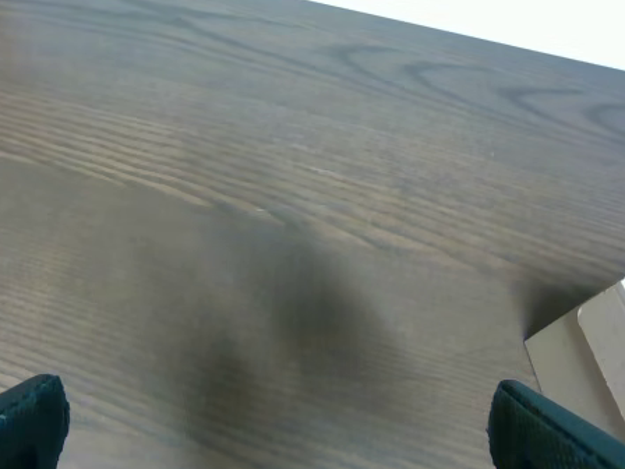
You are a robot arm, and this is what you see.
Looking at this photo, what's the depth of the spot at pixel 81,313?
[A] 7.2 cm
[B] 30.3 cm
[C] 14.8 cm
B
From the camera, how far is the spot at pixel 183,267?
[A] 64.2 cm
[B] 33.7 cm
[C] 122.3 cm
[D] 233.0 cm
B
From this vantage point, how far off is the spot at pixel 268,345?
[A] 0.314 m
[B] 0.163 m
A
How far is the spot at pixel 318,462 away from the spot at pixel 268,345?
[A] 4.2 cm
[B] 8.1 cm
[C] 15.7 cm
B
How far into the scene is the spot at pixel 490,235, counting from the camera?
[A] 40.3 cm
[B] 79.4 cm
A
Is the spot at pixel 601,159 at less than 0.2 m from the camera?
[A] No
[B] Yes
A
